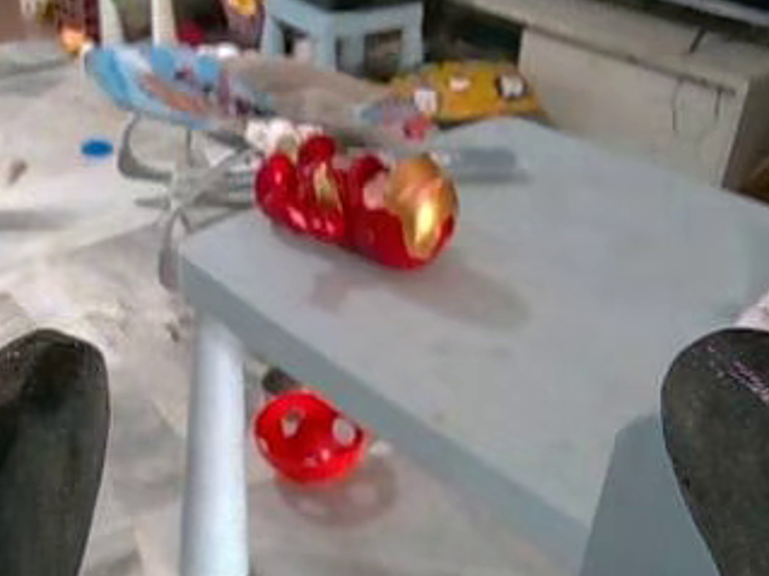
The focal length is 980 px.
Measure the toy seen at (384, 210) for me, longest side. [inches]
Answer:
7.5in
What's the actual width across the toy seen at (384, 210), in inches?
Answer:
3.5in
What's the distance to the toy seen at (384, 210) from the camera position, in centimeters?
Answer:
84.7cm
